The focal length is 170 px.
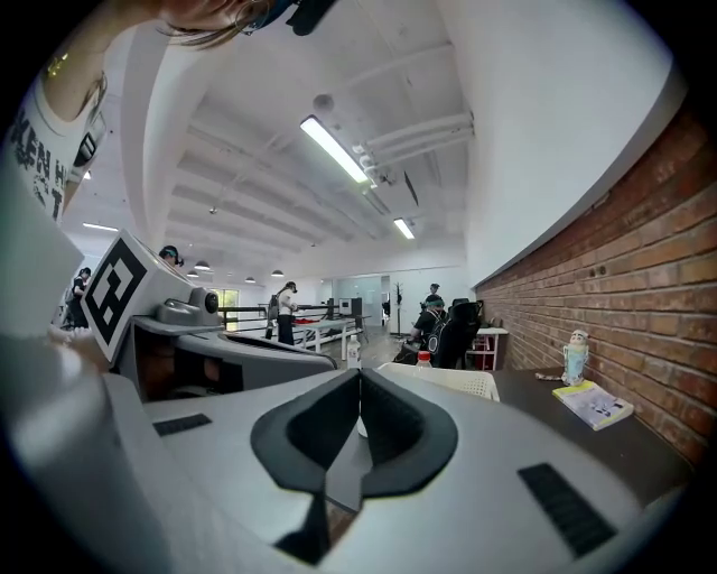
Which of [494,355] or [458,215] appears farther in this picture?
[458,215]

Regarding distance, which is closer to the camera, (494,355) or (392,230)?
(494,355)

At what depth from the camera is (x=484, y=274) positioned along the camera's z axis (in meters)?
2.221

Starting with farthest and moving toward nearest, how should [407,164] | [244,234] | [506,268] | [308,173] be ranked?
[244,234] → [308,173] → [407,164] → [506,268]

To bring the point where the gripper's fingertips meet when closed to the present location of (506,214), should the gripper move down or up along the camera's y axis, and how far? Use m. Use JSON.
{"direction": "up", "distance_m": 0.612}

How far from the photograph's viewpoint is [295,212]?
4.190 m

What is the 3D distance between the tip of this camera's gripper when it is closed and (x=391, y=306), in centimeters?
544.5

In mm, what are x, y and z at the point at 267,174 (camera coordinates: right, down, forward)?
(-1747, -2061, 2587)

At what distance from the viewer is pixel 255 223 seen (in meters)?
4.455

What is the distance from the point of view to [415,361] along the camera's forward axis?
5.222 feet

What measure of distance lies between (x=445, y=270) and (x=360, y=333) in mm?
3360

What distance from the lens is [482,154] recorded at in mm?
1231

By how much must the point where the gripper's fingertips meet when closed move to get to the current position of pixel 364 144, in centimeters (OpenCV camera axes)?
(5.0, -161.4, 145.0)

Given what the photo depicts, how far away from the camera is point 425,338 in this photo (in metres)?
1.752

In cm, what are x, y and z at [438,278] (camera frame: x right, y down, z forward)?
(238.9, -18.6, 491.1)

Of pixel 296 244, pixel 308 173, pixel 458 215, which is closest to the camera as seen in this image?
pixel 308 173

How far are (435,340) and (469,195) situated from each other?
262.6 centimetres

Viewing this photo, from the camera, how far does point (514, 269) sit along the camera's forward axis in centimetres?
130.5

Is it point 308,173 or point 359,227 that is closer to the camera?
point 308,173

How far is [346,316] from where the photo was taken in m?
4.695

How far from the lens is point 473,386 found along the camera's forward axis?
1.415ft

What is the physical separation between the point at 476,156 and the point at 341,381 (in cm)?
245.7

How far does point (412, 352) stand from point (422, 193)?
308.1cm

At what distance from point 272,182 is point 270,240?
285.4 cm

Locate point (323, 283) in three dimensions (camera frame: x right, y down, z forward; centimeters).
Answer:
(-129.1, -5.4, 571.0)

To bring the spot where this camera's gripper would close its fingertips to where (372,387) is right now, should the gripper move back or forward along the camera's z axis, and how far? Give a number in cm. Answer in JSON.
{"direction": "back", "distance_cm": 1.9}

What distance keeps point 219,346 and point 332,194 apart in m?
4.104
